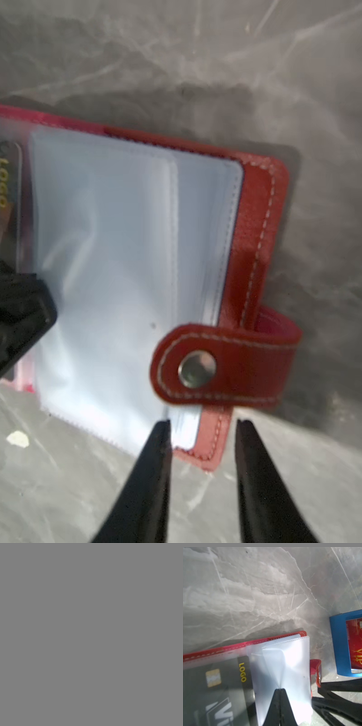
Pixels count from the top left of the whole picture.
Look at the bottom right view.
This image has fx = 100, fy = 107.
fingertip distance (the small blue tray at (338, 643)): 13.8 centimetres
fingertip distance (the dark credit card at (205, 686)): 6.1 centimetres
